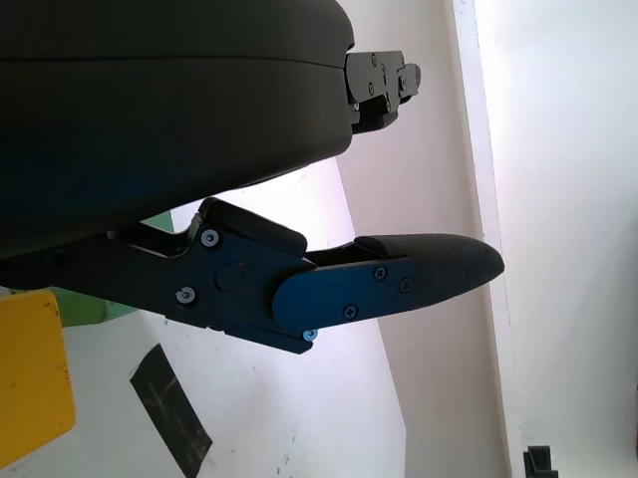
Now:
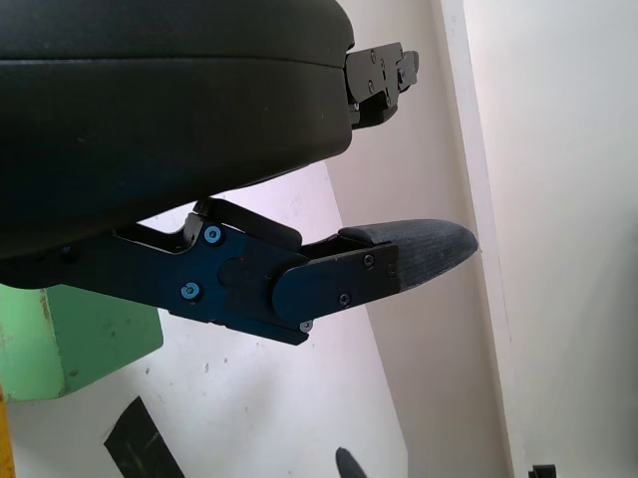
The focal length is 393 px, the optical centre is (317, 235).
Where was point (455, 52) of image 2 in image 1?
[461, 38]
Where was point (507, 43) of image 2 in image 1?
[514, 31]
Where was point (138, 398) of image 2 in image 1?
[158, 345]
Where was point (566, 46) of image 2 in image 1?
[573, 34]
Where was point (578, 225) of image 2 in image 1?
[579, 212]
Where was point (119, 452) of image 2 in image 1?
[142, 391]
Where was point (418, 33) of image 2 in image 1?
[426, 19]
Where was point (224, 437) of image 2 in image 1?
[235, 391]
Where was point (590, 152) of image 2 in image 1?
[593, 141]
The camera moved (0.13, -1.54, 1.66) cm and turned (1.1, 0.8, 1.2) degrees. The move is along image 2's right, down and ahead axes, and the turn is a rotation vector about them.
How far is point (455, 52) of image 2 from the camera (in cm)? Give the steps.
Match in image 1: (461, 38)
Lens distortion: small
With the camera's turn undone = (461, 38) rotated by (-1.1, -0.8, -1.2) degrees = (449, 45)
Parallax in y = 45 - 52 = -7 px, too small to triangulate
Depth ~ 41.4 cm
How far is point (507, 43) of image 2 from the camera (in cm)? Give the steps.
Match in image 1: (514, 31)
Lens distortion: small
With the camera's turn undone = (514, 31) rotated by (-1.1, -0.8, -1.2) degrees = (501, 38)
Parallax in x = 501 - 507 = -6 px, too small to triangulate
Depth ~ 47.8 cm
